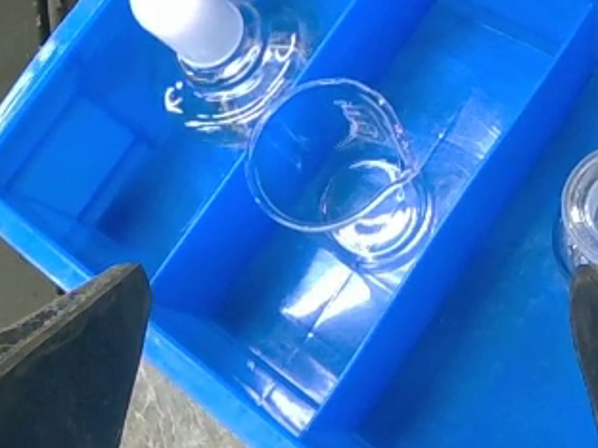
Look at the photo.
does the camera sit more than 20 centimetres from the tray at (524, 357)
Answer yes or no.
Yes
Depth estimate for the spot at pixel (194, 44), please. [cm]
28.3
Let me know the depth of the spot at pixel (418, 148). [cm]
32.5
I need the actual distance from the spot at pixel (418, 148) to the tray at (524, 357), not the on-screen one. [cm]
9.9
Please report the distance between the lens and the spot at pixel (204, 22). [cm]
27.6
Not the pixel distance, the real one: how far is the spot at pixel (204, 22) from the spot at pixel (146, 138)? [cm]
10.2
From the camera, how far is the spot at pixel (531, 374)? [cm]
28.5
